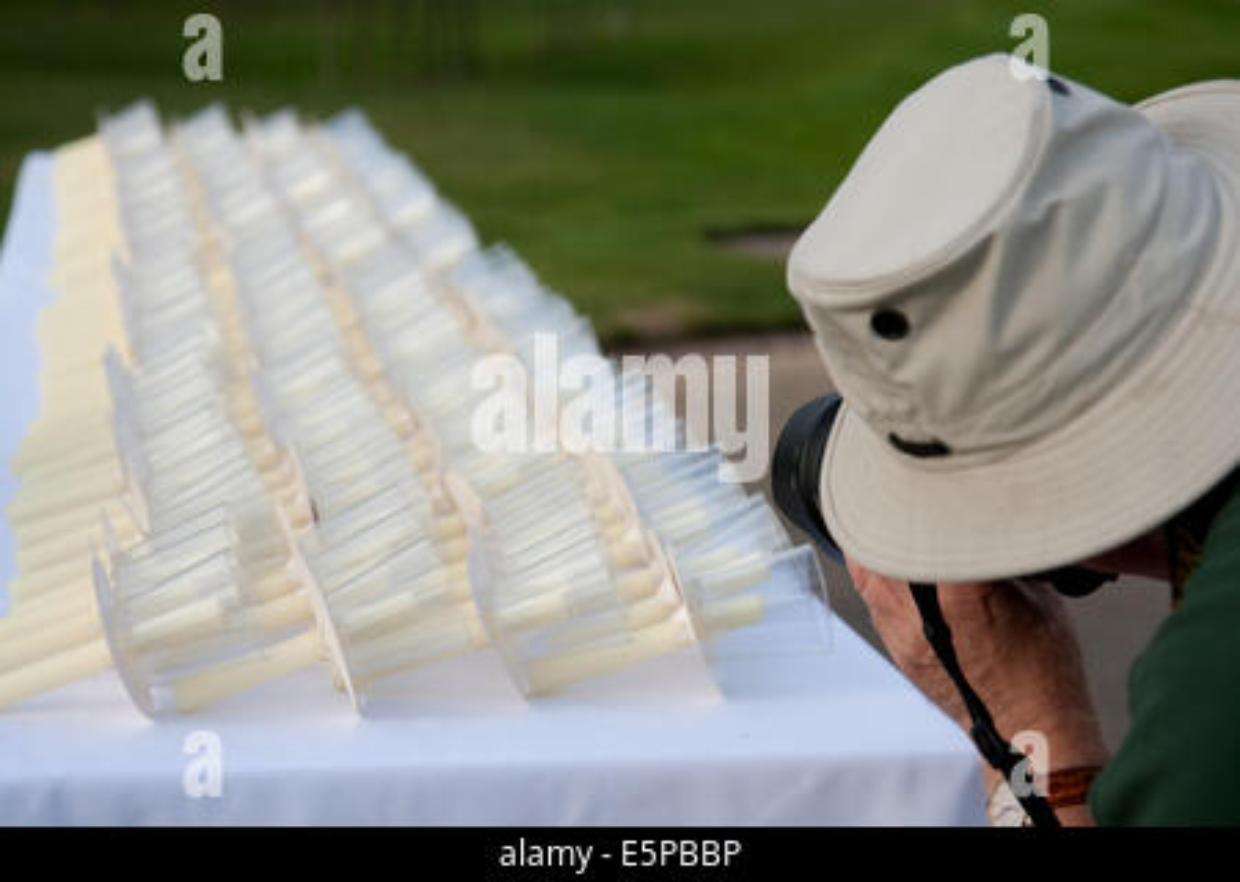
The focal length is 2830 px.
(1) How far off is the black camera strap at (976, 704) from whoever took this picture?
A) 1.6 m
B) 0.7 m
C) 1.0 m
D) 2.6 m
Solution: A)
